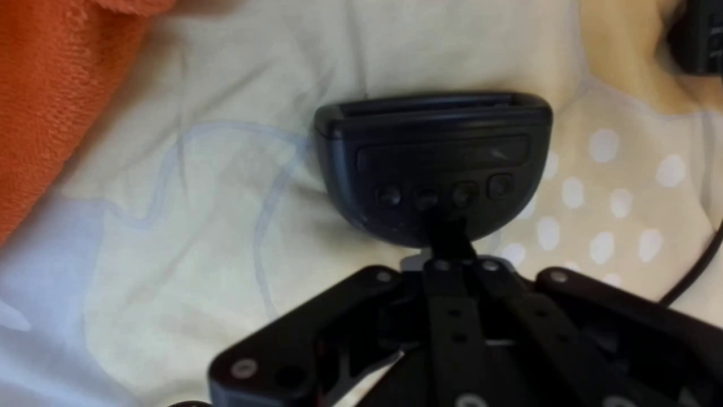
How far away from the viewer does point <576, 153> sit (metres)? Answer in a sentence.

The distance from the camera to point <576, 153> is 0.205 metres.

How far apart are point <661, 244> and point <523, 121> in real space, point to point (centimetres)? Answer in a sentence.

Measured in 3D, the distance from point <661, 244> to point <523, 121> is 12.5 centimetres.

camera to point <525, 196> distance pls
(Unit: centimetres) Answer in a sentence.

Measured from the camera, point <525, 196> is 17.3 centimetres away.

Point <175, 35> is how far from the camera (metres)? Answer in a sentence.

Along the camera's viewing axis, point <175, 35> is 0.164 metres out.

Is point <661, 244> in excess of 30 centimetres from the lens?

Nope

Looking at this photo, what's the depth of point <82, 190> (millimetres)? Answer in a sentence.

The z-distance from the camera to point <82, 190> is 172 millimetres.

